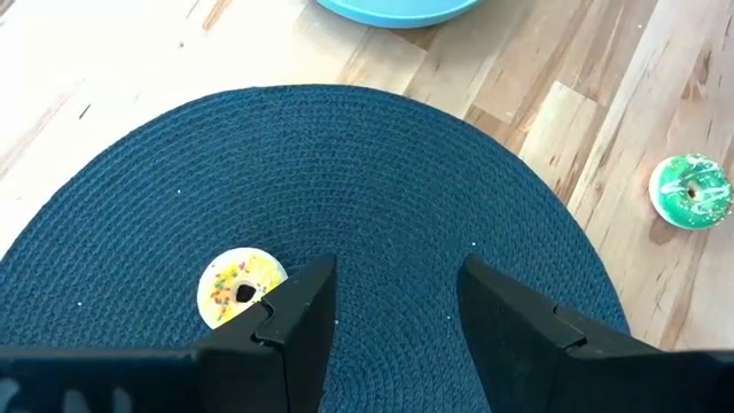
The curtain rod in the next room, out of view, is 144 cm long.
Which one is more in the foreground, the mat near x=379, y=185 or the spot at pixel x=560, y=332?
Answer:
the spot at pixel x=560, y=332
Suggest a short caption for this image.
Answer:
Gripper above a mat with donuts nearby
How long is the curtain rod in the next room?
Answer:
The curtain rod is 144 cm long.
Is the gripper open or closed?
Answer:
Open
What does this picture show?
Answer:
A black gripper is held above a round dark blue woven mat on a wooden surface, with a yellow toy-like donut on the mat, a green one off to the right, and part of a light blue object at the top.
